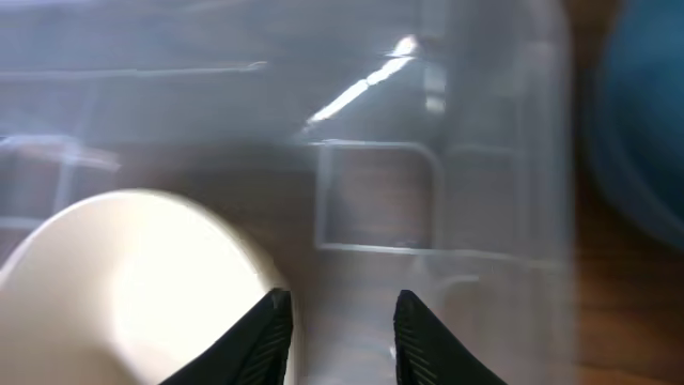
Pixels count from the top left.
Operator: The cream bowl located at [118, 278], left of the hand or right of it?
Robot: left
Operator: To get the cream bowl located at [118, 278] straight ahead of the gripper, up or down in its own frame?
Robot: down
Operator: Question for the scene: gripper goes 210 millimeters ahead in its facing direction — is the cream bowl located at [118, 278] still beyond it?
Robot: no
